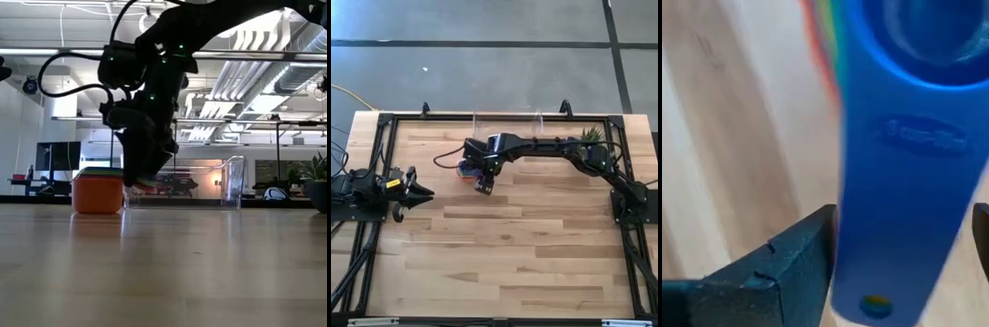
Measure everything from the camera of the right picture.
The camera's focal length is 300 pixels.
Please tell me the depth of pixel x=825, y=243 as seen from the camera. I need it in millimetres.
The depth is 87 millimetres.
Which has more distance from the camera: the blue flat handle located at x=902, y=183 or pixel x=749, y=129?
I think pixel x=749, y=129.
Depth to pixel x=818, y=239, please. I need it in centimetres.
Maybe 8.2 centimetres.
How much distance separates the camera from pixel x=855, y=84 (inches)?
2.9 inches, roughly.
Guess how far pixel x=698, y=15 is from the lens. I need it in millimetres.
Somewhere near 160 millimetres.
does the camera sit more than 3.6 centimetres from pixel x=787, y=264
Yep
